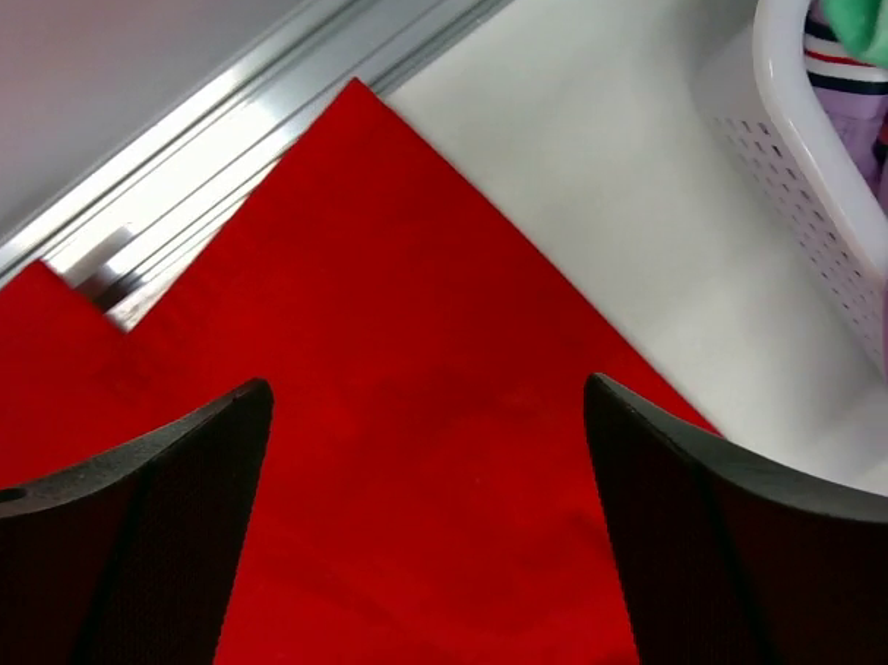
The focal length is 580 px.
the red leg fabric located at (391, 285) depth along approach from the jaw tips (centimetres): 9.8
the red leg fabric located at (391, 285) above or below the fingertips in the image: above
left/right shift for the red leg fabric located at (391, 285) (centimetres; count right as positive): -1.5
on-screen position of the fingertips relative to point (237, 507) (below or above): above
